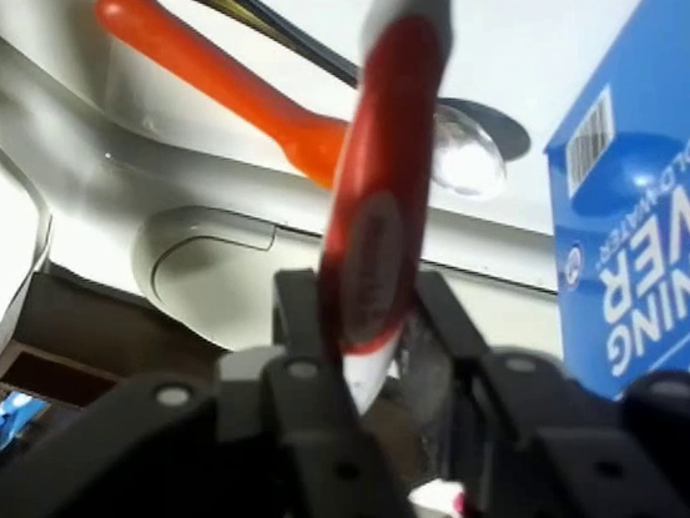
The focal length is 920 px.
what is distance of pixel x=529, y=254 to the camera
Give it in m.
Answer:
Looks like 0.510 m.
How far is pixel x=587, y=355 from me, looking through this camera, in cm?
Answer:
It's roughly 35.3 cm from the lens.
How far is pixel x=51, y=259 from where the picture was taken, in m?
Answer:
I'd say 0.556 m.
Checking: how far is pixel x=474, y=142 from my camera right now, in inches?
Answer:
About 16.4 in from the camera.
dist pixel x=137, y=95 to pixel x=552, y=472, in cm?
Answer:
They're about 35.1 cm apart.
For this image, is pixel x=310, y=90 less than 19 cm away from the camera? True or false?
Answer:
False.
